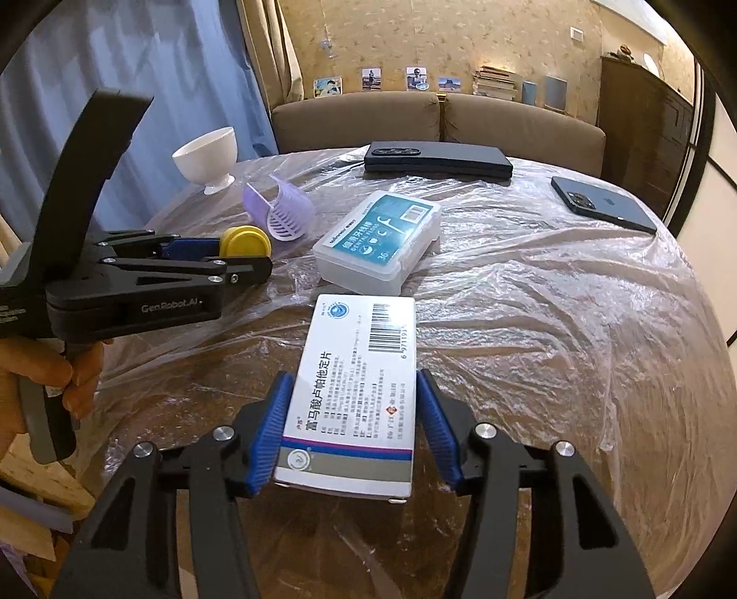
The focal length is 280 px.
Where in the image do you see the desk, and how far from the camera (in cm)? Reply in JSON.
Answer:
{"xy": [193, 402], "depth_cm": 13.7}

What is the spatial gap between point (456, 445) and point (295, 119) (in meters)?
1.750

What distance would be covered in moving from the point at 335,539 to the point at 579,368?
0.482 feet

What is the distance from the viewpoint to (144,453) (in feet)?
0.189

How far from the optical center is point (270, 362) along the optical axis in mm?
148

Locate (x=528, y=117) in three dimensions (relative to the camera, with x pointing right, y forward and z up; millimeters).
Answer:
(884, 995, 992)

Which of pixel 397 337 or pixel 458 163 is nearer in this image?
pixel 397 337

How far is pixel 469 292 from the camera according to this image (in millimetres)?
161

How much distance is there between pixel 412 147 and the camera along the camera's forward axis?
272mm

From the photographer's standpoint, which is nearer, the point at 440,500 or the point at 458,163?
the point at 440,500

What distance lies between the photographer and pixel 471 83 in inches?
44.93

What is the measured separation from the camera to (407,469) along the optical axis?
8.8 centimetres

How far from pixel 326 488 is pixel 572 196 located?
0.322 metres

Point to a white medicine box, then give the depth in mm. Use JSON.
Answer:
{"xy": [353, 391], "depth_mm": 109}

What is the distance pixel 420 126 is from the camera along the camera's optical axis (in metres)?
1.227

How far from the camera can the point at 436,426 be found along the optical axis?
3.35 inches

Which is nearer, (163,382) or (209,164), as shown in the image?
(163,382)

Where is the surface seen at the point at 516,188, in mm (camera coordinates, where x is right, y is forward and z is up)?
(162, 234, 124)

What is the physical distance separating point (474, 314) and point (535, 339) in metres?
0.039
